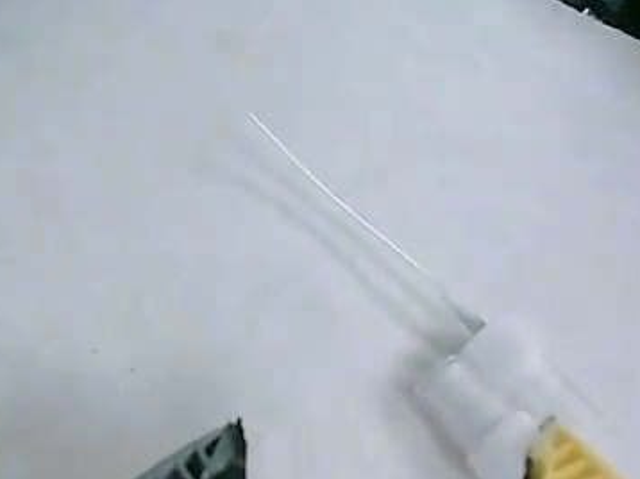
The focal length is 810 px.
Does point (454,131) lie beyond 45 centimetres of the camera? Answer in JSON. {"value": false}
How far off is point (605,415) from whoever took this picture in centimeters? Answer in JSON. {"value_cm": 25.6}
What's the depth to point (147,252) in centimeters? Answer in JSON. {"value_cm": 25.9}
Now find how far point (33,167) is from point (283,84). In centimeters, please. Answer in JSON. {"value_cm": 10.9}
